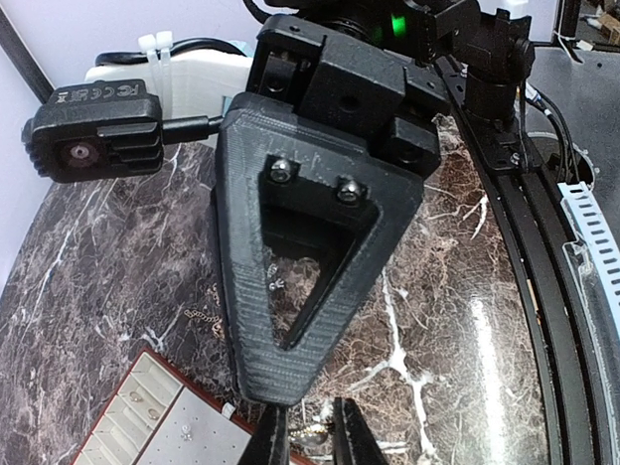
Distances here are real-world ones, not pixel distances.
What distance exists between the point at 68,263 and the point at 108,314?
13.6 cm

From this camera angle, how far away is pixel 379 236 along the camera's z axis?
0.337ft

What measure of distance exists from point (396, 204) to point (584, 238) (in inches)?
11.00

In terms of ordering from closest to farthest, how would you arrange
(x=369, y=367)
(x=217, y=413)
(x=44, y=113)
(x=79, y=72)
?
(x=44, y=113), (x=217, y=413), (x=369, y=367), (x=79, y=72)

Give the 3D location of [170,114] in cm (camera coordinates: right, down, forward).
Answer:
(-5.3, -4.5, 11.7)

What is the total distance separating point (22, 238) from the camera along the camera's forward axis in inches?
18.99

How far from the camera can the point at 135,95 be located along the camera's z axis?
0.325ft

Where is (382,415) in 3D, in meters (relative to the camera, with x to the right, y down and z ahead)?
(0.054, 0.135, 0.223)

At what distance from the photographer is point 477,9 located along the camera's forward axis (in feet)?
0.523

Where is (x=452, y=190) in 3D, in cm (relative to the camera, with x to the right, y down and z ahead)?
(14.4, -4.3, 32.3)

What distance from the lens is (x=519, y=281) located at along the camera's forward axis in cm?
25.5

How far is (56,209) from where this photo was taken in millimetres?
473

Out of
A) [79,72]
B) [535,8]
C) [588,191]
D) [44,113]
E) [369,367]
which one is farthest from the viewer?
[79,72]

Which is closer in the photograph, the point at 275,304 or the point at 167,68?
the point at 167,68

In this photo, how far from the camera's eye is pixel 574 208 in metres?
0.274

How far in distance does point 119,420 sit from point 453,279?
0.318 metres

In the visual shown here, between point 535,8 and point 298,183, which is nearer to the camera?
point 298,183

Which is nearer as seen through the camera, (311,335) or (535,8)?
(311,335)

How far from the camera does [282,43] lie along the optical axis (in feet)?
0.287

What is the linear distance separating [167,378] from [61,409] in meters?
0.167

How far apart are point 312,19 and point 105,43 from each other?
0.560m

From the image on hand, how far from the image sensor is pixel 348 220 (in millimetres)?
109

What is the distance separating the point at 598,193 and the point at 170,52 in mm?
402
